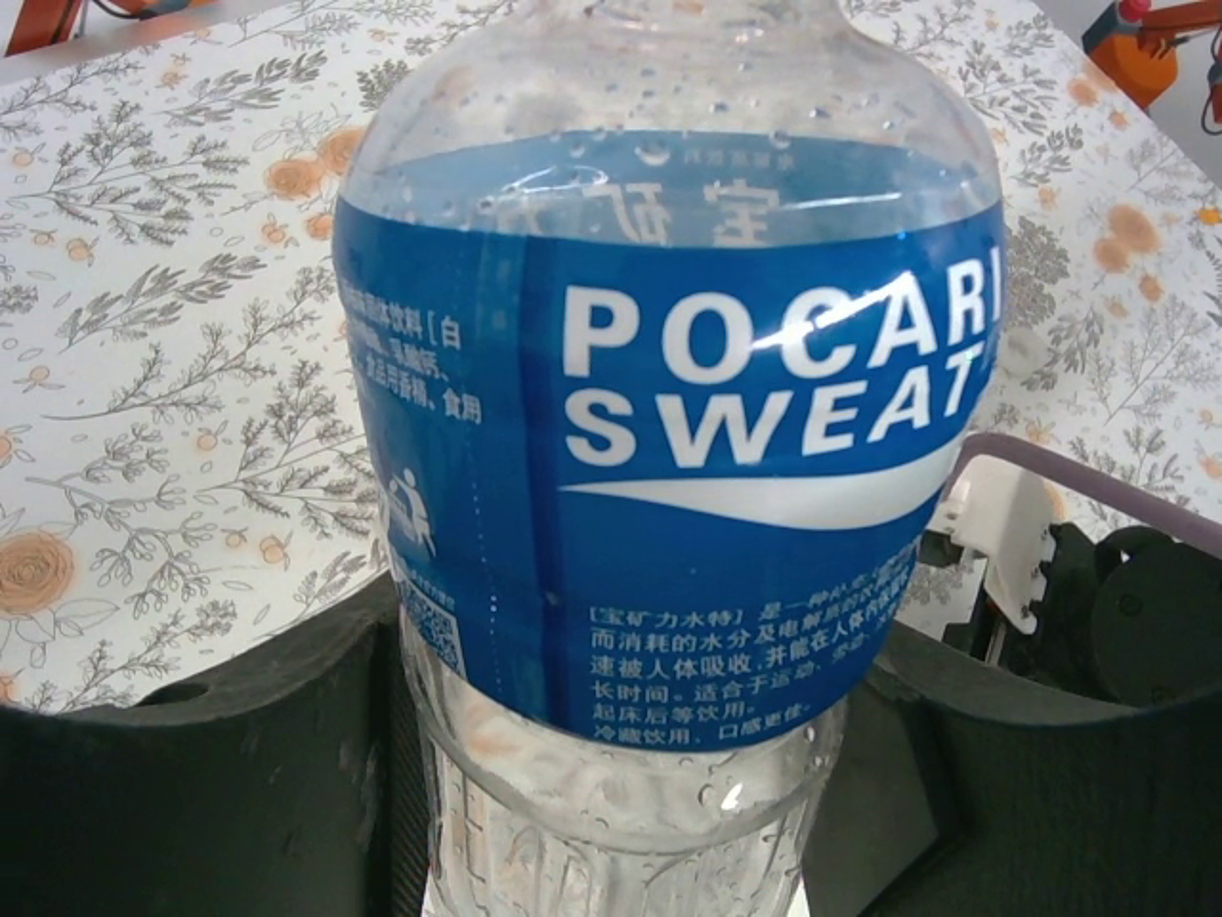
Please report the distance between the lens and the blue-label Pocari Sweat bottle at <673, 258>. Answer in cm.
Approximately 5.0 cm.
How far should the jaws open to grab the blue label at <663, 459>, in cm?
It's about 5.1 cm across.
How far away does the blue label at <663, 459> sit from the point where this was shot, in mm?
It's 54 mm away.
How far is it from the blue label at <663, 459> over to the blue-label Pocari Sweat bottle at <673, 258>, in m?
Around 0.014 m.
